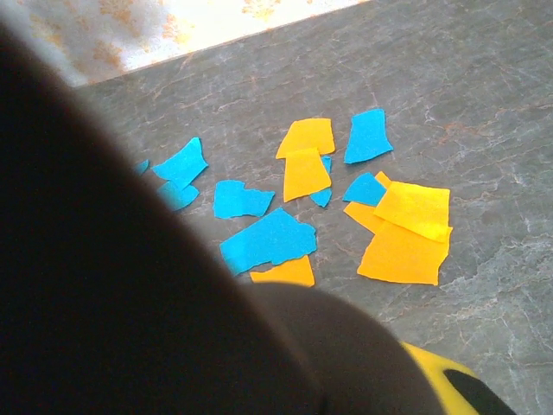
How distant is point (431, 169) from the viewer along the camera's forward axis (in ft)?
1.027

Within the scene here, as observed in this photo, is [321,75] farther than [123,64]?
No

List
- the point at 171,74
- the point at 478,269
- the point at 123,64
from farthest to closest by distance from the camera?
the point at 123,64
the point at 171,74
the point at 478,269

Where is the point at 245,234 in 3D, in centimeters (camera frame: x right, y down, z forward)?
(-3.4, 3.0, 34.1)

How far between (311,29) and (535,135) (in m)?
0.326

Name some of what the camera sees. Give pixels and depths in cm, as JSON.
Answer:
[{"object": "paper scraps", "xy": [268, 242], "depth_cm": 32.8}, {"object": "table", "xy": [484, 78], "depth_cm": 34.7}]

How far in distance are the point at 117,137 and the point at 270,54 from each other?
10.10 inches

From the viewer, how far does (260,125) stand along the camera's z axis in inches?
16.42

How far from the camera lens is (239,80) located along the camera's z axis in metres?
0.478

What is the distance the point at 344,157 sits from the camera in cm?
35.2

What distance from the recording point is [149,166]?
1.455 feet

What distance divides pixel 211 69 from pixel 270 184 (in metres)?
0.259

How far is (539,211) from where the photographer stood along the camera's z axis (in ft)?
0.867

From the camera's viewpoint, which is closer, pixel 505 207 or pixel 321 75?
pixel 505 207

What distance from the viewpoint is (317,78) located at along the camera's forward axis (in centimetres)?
42.9

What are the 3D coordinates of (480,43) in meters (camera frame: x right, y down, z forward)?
(0.224, -0.179, 0.373)

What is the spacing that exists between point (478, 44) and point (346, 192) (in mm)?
234

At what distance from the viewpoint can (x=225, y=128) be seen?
17.11 inches
